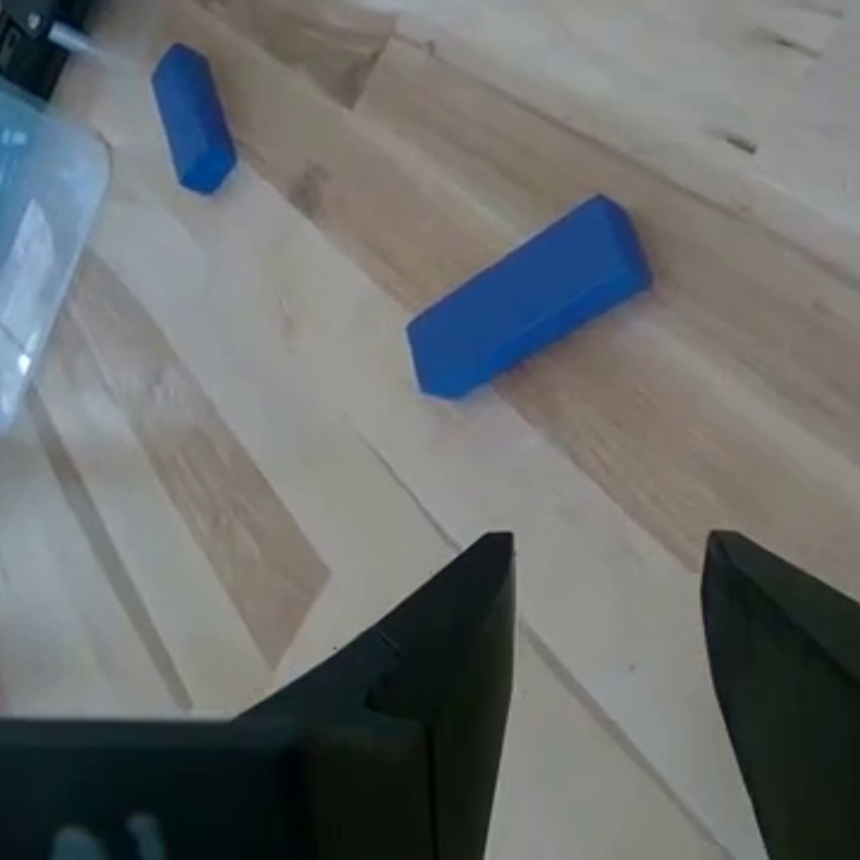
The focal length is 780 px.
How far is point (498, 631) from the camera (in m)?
0.088
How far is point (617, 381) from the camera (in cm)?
21.1
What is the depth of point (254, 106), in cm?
34.1
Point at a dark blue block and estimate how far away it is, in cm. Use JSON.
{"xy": [572, 271], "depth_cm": 20.9}
